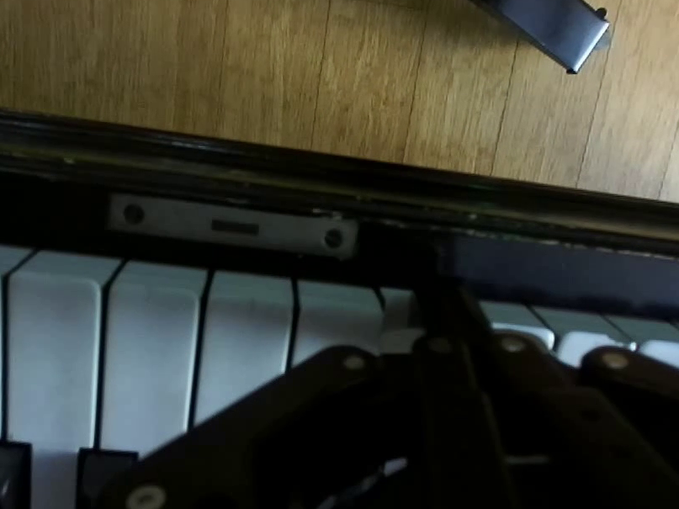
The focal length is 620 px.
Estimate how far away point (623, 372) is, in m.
0.116
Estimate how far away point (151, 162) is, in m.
0.182
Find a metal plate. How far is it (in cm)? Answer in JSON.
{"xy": [236, 227], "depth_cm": 17.1}
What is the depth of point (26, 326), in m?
0.153
